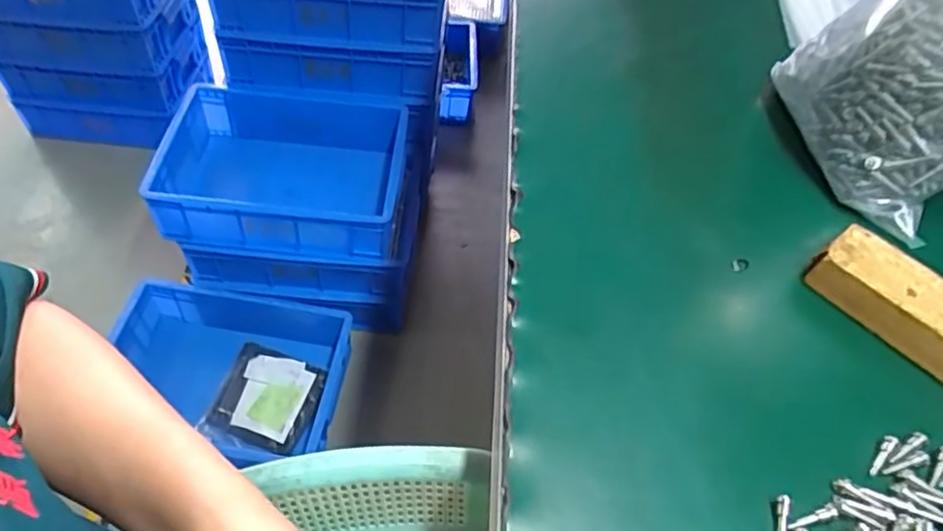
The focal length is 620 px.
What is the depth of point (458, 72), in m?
1.613
